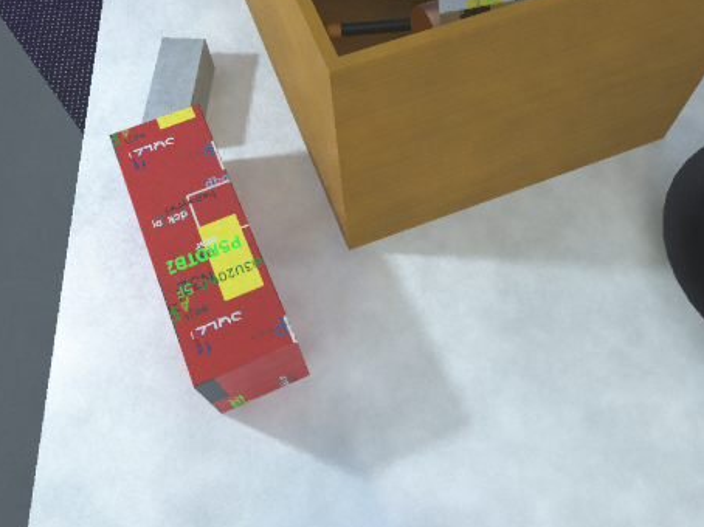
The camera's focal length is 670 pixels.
Compute the depth of the block at [180, 78] in camera coordinates. Answer in millimetres. Format: JSON

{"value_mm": 578}

distance from camera to pixel [686, 44], in millimetres? Format: JSON

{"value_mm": 452}

Pixel [383, 106] and pixel [500, 174]: which one is nearer to the camera? Format: JSON

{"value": "pixel [383, 106]"}

Camera-to-box at [207, 261] range, in millimetres? Format: JSON

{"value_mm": 460}

